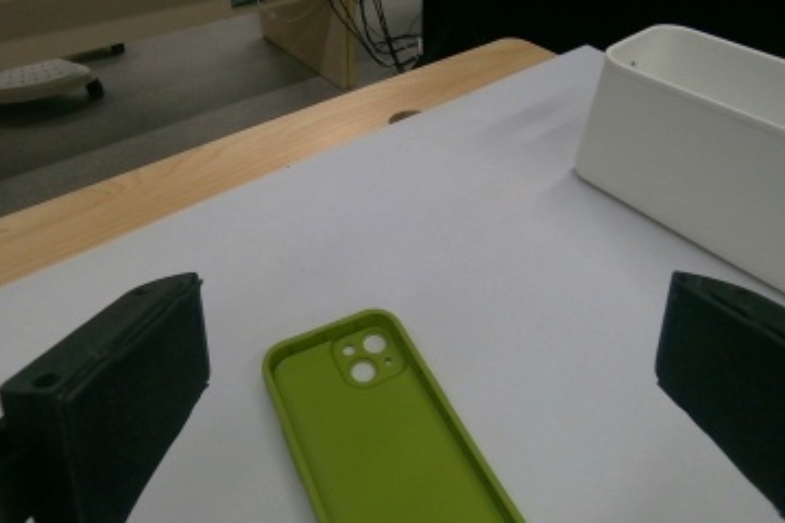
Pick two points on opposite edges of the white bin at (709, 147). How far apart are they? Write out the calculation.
True size ≈ 13.5 cm
Edge pixels: (704, 247), (768, 54)
Size in pixels = √((768 − 704)² + (247 − 54)²) = 203 px
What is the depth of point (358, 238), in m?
0.315
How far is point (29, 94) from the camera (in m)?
1.457
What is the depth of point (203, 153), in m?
0.407
